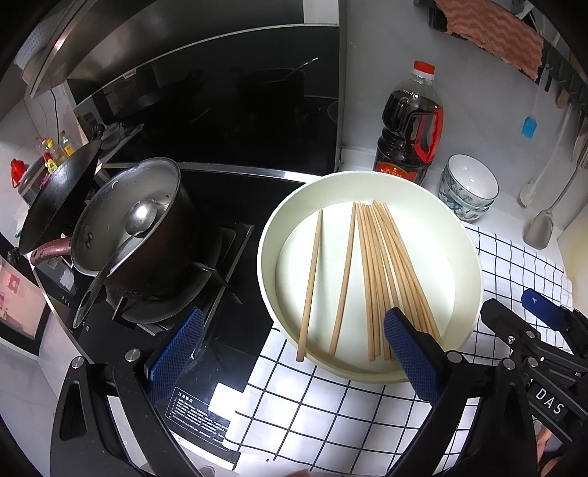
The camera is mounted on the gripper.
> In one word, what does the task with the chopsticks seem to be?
Sorting
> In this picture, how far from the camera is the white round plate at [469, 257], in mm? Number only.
242
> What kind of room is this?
A kitchen
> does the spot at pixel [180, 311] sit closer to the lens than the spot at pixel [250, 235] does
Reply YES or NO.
YES
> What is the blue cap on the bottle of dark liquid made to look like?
The cap is red, not blue.
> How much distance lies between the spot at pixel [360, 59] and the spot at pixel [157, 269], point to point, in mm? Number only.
436
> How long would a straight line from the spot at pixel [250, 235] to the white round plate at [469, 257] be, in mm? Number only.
334
